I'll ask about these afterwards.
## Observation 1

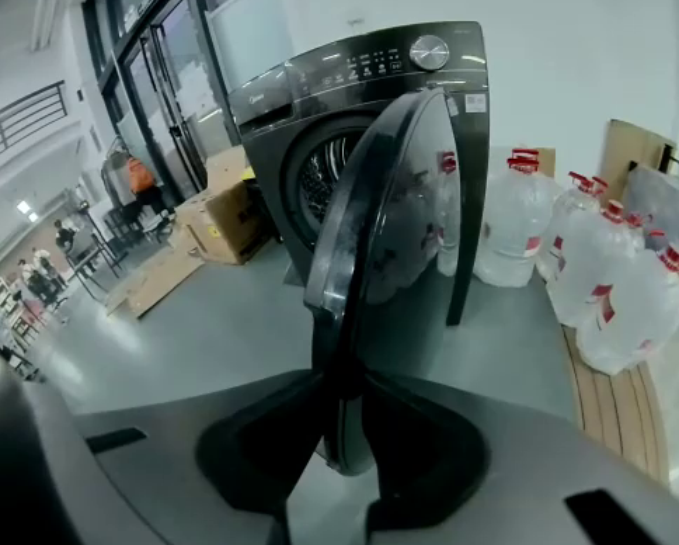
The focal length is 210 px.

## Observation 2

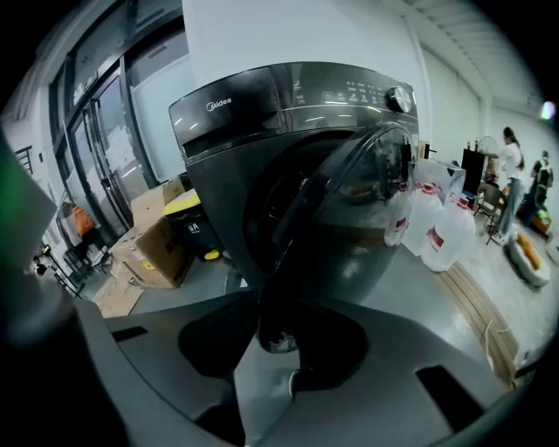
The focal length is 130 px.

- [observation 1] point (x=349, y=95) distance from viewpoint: 322 millimetres.
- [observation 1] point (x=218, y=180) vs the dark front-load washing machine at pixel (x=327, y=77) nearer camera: The dark front-load washing machine at pixel (x=327, y=77).
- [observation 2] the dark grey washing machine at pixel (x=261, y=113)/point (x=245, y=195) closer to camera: The dark grey washing machine at pixel (x=261, y=113).
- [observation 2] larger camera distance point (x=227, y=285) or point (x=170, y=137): Point (x=170, y=137).
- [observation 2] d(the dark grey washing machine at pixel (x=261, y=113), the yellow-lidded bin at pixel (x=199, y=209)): 695 millimetres.
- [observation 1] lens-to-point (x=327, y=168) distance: 491 millimetres.
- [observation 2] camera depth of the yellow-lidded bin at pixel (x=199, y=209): 715 millimetres.
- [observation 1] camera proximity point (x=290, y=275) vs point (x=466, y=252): Point (x=466, y=252).
